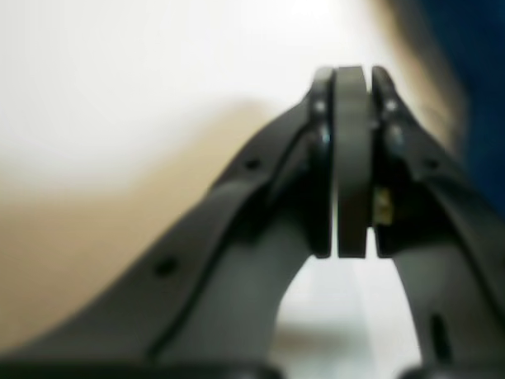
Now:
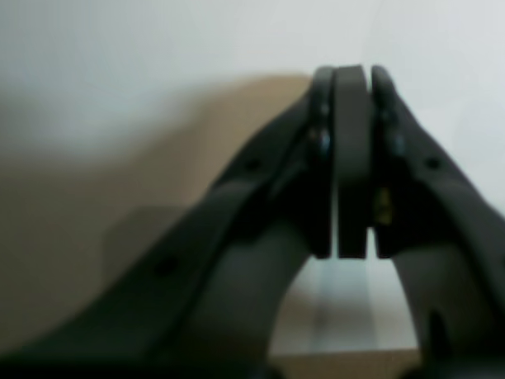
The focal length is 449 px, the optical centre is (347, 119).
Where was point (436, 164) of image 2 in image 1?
on the gripper
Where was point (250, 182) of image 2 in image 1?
on the gripper
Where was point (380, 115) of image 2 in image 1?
on the gripper
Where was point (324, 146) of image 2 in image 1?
on the gripper
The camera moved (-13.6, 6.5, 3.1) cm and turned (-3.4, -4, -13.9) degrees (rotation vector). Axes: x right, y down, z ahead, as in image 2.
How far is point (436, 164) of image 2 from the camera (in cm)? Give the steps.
Same point in image 1: it moves with the camera, so can't triangulate
Depth ≈ 8.6 cm
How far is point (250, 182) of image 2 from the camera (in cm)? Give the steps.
Same point in image 1: it moves with the camera, so can't triangulate
Depth ≈ 8.1 cm
